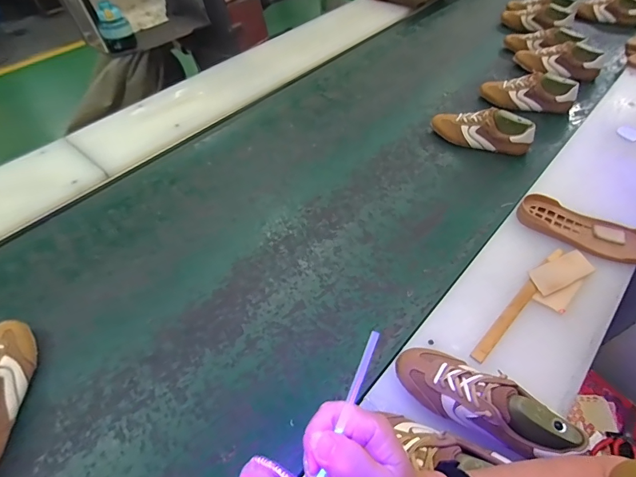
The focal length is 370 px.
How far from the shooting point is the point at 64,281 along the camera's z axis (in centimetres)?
85.4

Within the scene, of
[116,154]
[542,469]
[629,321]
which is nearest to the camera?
[542,469]

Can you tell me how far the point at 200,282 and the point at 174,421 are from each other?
10.69 inches

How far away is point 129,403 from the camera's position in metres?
0.66

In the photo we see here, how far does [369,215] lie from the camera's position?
88.5 centimetres

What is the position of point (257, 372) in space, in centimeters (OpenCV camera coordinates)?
(-10.3, 23.5, 67.2)

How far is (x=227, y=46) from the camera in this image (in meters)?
1.74

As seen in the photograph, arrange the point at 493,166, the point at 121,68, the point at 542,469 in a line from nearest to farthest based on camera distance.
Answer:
the point at 542,469
the point at 493,166
the point at 121,68

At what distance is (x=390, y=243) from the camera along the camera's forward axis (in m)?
0.82

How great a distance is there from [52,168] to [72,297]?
41.3 centimetres

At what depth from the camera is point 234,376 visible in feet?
2.20

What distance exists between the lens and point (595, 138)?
995mm

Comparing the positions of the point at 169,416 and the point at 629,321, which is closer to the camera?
the point at 169,416

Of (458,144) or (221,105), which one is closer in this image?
(458,144)

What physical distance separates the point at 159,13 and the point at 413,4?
3.622 feet

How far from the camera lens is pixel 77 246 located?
919 mm

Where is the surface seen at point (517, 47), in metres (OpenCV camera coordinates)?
(0.759, -0.728, 1.341)

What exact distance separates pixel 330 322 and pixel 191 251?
36.6cm

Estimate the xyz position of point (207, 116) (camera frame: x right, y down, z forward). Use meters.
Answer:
(-0.334, -0.373, 1.192)

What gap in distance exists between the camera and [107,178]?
104.1cm

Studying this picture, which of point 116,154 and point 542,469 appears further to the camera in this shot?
point 116,154

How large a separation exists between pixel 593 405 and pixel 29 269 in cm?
126.0

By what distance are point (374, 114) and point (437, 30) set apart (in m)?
0.74
